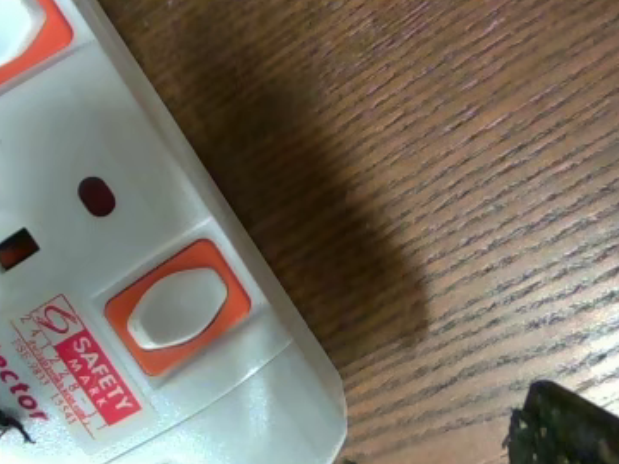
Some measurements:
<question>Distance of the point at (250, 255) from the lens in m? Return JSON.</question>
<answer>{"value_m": 0.107}</answer>
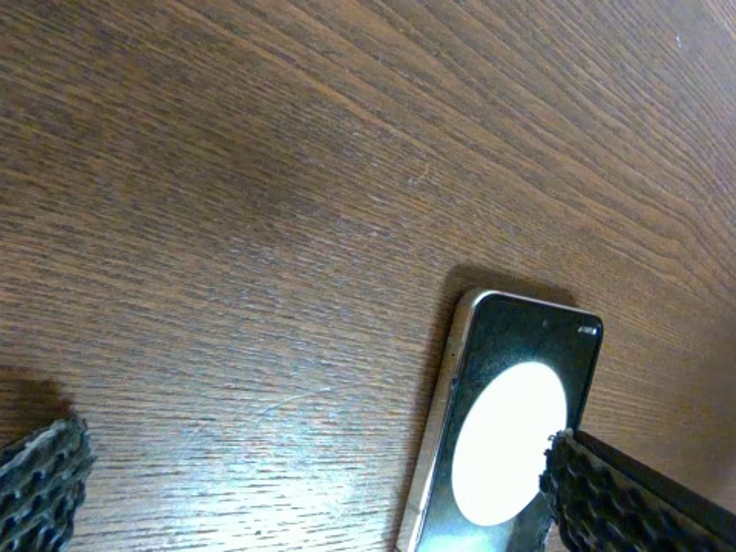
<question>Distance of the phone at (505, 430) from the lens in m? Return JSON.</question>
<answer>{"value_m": 0.165}</answer>
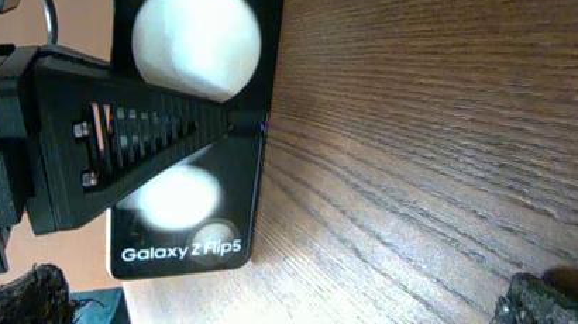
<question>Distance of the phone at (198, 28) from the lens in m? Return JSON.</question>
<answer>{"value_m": 0.192}</answer>
